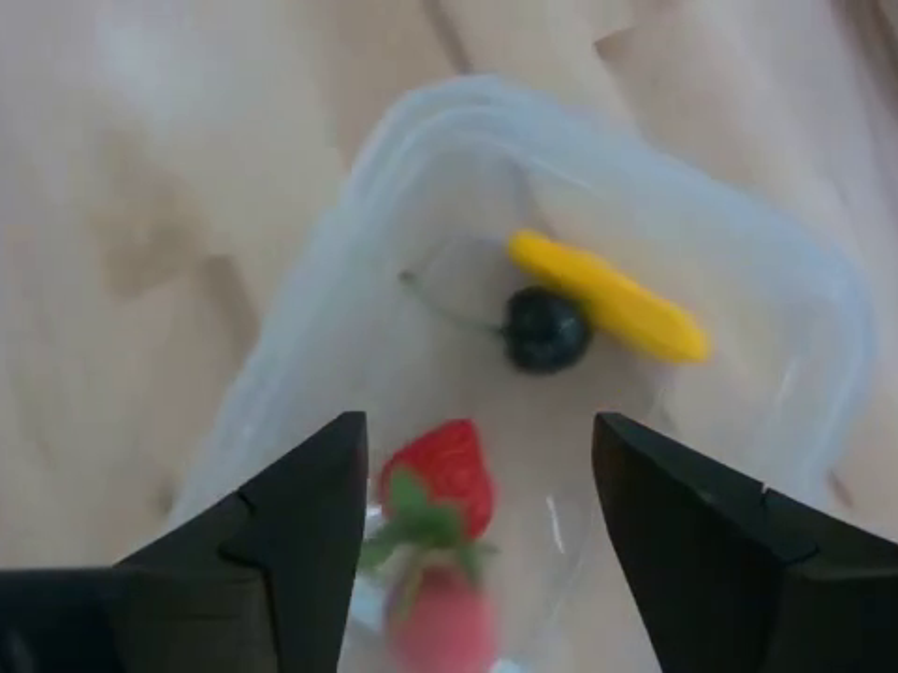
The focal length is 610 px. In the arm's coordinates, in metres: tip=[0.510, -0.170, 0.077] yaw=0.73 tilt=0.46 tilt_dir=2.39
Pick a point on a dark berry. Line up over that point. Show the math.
Dark berry: pixel (545, 335)
Going straight down, the gripper lands at: (484, 417)
Error right in the picture ≈ 0.016 m
Error up in the picture ≈ 0.024 m
Picture right, in the arm's axes = (cos(yaw), sin(yaw)) = (cos(0.73), sin(0.73)) = (0.745, 0.667)
Picture up, in the arm's axes = (-sin(yaw), cos(yaw)) = (-0.667, 0.745)
Move = error right × picture right + error up × picture up = 0.016 × (0.745, 0.667) + 0.024 × (-0.667, 0.745) = (-0.004, 0.029) m
Target = tip + move = (0.510, -0.170) + (-0.004, 0.029) = (0.506, -0.141) m
Distance to move = √((-0.004)² + 0.029²) = 0.029 m
Lined up to begin with (within 0.02 m)? 0.029 ≥ 0.02, so no
